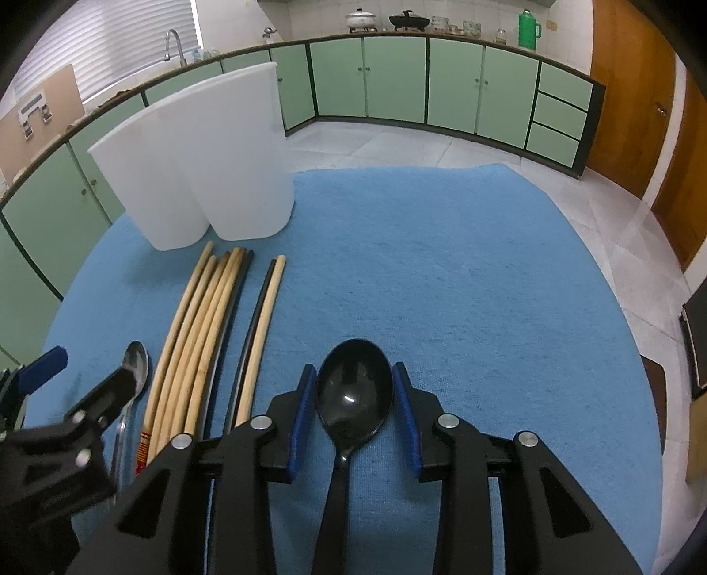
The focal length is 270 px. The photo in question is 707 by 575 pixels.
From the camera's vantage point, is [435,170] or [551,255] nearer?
[551,255]

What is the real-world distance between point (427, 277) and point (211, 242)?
0.537ft

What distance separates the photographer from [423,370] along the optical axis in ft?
0.429

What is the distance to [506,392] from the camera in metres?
0.118

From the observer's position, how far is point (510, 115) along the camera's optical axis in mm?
1243

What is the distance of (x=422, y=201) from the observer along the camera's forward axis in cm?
21.7

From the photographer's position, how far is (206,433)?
114mm

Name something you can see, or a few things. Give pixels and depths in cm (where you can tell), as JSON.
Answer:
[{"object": "black spoon", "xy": [354, 389], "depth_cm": 10.4}, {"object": "wooden door", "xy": [628, 97]}]

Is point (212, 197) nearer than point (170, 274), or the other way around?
point (212, 197)

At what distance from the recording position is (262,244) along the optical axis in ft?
0.640

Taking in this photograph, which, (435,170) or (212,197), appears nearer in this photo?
(212,197)

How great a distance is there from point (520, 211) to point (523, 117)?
1.759m

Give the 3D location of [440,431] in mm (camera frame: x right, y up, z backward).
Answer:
(25, -38, -69)

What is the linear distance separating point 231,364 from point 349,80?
221.8cm

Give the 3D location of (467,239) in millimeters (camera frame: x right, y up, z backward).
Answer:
(85, 45, -186)

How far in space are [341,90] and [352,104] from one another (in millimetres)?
153

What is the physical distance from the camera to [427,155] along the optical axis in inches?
54.00

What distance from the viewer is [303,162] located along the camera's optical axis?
1386 mm
